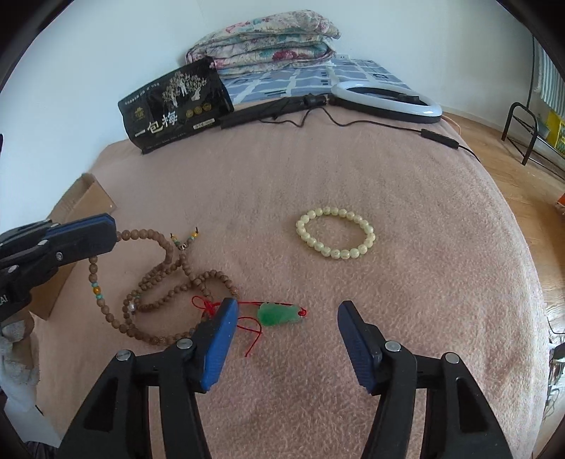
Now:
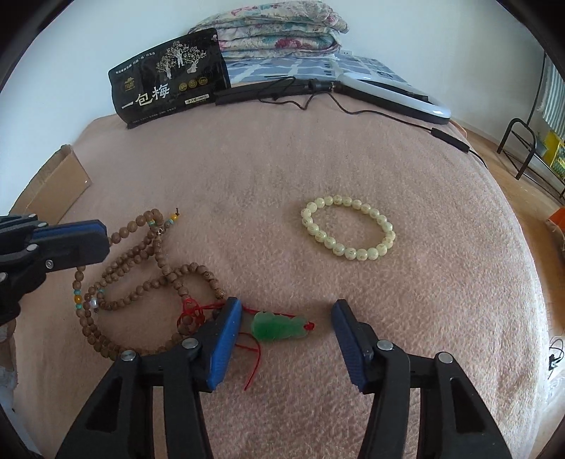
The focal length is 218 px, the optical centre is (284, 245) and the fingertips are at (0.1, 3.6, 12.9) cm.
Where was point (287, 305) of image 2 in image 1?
[285, 296]
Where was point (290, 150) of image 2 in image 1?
[288, 170]
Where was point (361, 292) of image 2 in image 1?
[346, 283]
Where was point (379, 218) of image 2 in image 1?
[361, 222]
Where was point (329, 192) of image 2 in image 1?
[320, 204]
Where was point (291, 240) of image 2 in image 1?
[288, 247]
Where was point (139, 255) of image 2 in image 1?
[169, 267]
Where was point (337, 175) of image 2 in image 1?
[327, 189]
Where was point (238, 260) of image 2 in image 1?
[248, 265]
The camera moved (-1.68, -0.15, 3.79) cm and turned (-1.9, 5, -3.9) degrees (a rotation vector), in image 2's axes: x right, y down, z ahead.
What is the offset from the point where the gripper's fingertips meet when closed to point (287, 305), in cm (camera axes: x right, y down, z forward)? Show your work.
In image 1: (285, 296)
Lens distortion: small
Corrected for the turn = (285, 296) rotated by (1.9, -5, 3.9) degrees = (263, 288)
Parallax in x = 263 - 287 = -24 px
Pixels from centre = 263 - 284 = -21 px
Depth = (focal length * move right - pixels from centre * move ahead) / parallax = (218 * (-1.68) - (-21) * 3.79) / (-24) = (-366.24 - (-79.59)) / (-24) = -286.65 / (-24) = 11.9 cm
Right of the camera = (x - centre x) * depth / focal length = (287 - 284) * 11.9 / 218 = 0.2 cm
Down from the camera = (y - centre y) * depth / focal length = (305 - 245) * 11.9 / 218 = 3.3 cm
Offset = (right, down, depth) - fingertips = (0.2, 3.3, 11.9) - (0.1, 3.6, 12.9) = (0.1, -0.3, -1.0) cm
Between the fingers? yes
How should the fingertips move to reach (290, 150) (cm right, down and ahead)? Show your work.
In image 1: (288, 170)
Lens distortion: small
Corrected for the turn = (288, 170) rotated by (1.9, -5, 3.9) degrees = (274, 162)
Parallax in x = 274 - 290 = -16 px
Pixels from centre = 274 - 284 = -10 px
Depth = (focal length * move right - pixels from centre * move ahead) / parallax = (218 * (-1.68) - (-10) * 3.79) / (-16) = (-366.24 - (-37.9)) / (-16) = -328.34 / (-16) = 20.5 cm
Right of the camera ≈ 0.7 cm
Down from the camera ≈ -9.6 cm
Offset = (right, down, depth) - fingertips = (0.7, -9.6, 20.5) - (0.1, 3.6, 12.9) = (0.6, -13.2, 7.6) cm
Between the fingers? no
